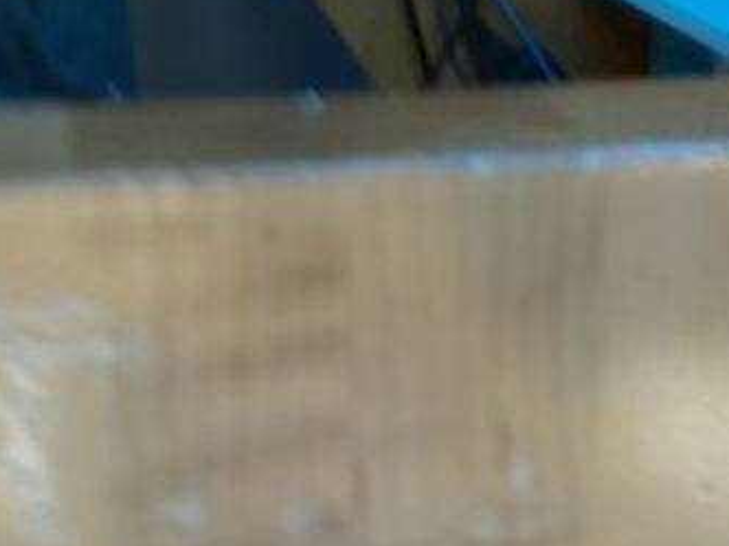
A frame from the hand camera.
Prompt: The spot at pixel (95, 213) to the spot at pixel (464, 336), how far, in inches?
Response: about 2.6 inches

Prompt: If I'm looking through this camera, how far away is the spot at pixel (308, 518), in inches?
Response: about 9.6 inches

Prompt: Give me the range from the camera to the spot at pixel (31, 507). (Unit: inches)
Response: about 9.2 inches

